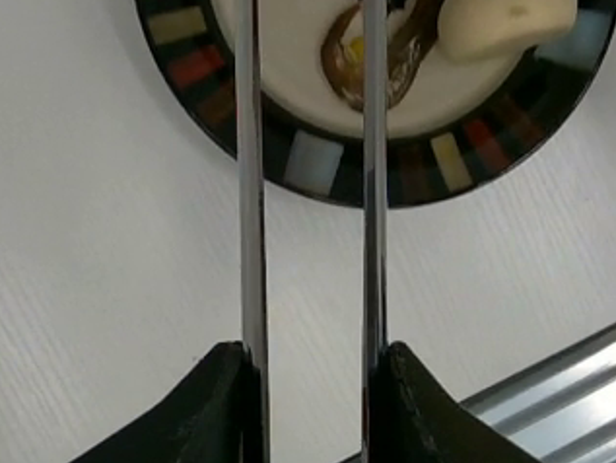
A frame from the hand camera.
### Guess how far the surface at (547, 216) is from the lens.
38.9 cm

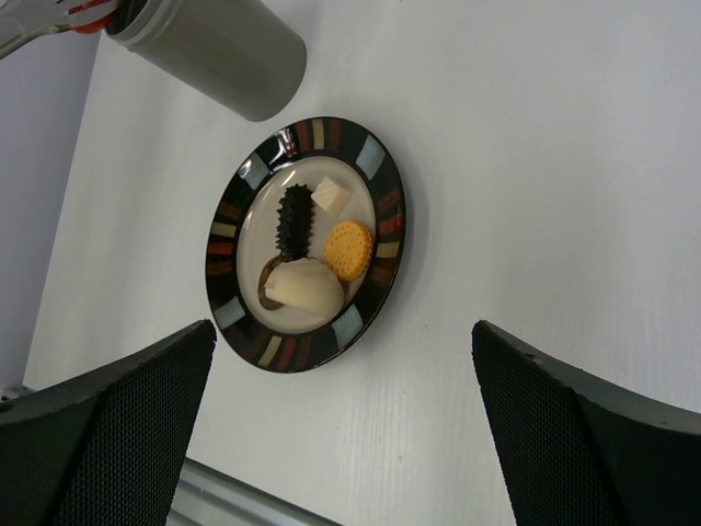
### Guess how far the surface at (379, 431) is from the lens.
31.5 cm

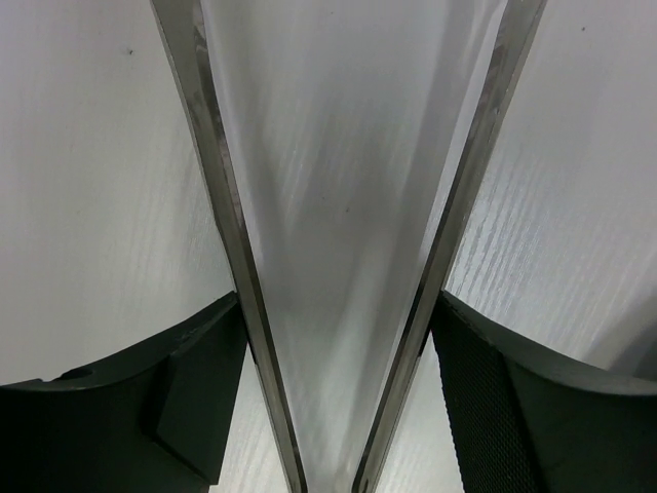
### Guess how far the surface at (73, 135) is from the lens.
13.3 cm

